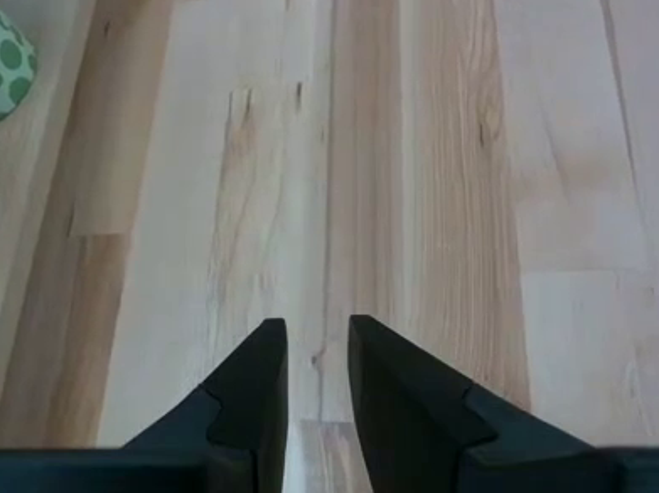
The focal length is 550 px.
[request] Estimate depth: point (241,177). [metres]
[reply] 0.263 m
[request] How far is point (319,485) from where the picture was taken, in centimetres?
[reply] 20.5 cm
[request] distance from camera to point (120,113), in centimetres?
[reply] 29.5 cm
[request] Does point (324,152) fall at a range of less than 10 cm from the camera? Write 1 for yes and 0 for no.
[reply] 0
